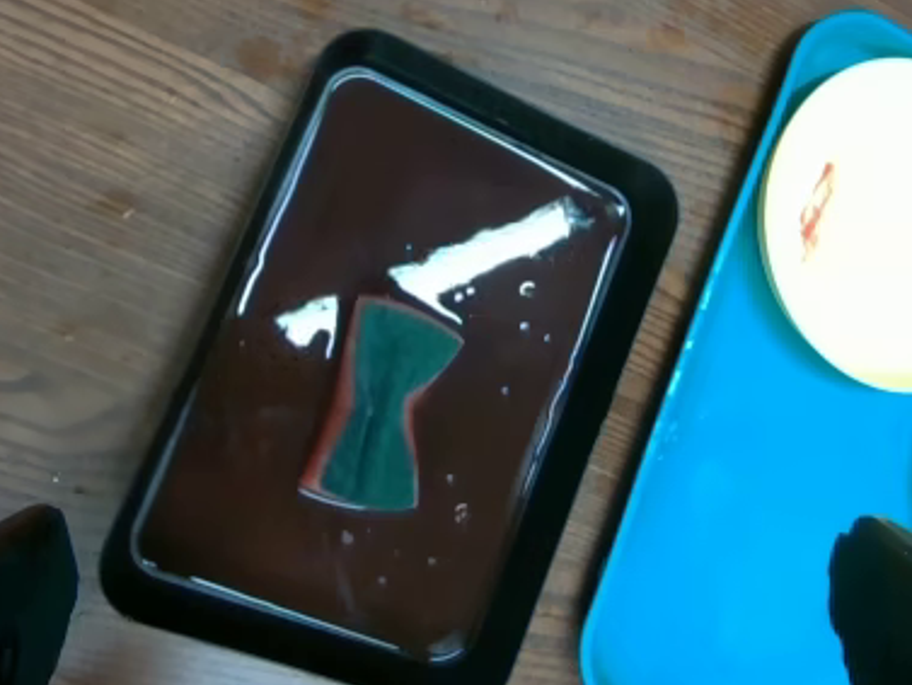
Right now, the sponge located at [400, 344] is 28.8 centimeters from the gripper tips.
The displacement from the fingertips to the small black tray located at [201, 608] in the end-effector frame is 11.3 centimeters left, 21.8 centimeters down and 17.8 centimeters forward.
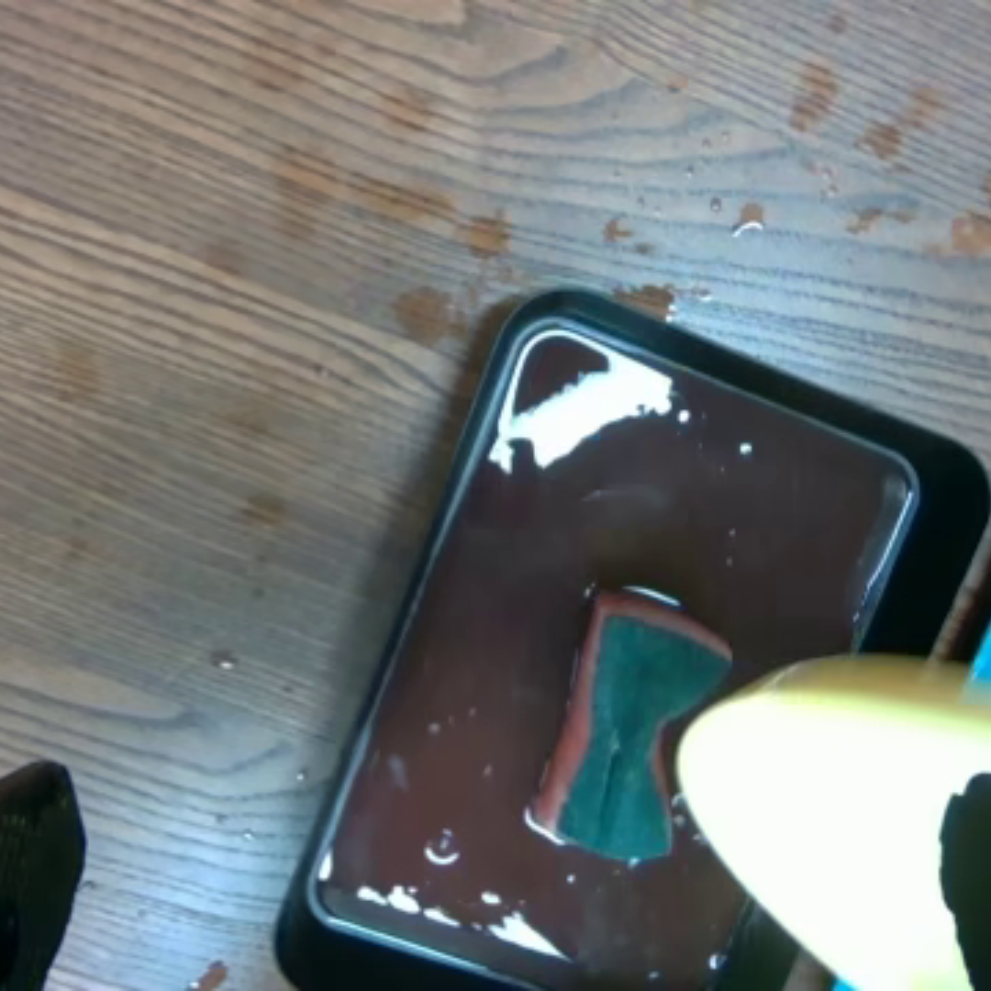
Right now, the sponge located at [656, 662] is 23.8 centimeters from the gripper tips.
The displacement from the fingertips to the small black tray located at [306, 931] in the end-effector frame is 8.0 centimeters left, 23.2 centimeters down and 16.5 centimeters forward.
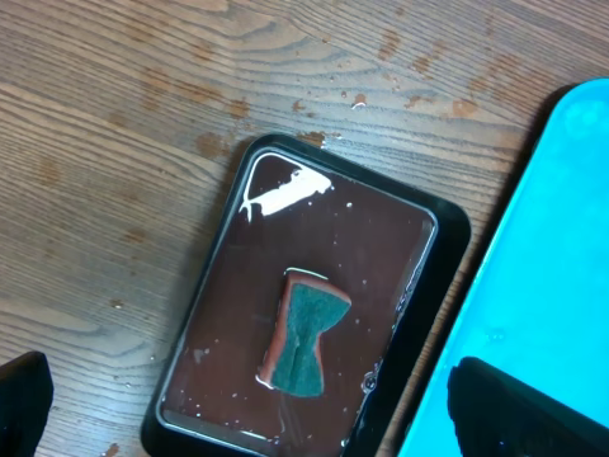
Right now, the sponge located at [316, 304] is 23.9 centimeters from the gripper tips.
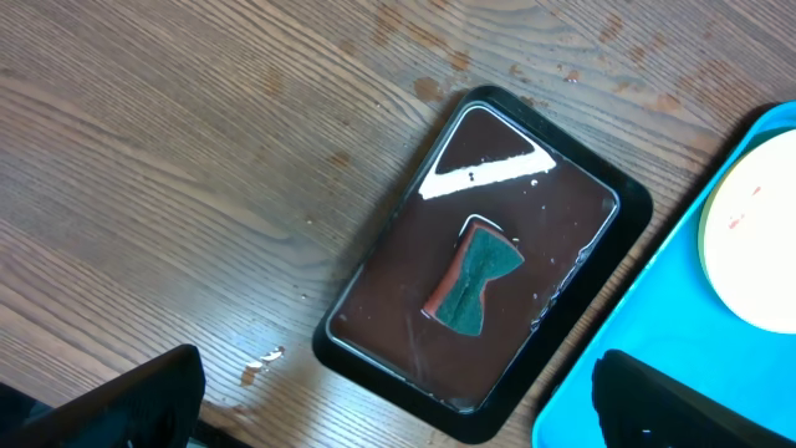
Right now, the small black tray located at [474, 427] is 33.4 centimeters from the gripper tips.
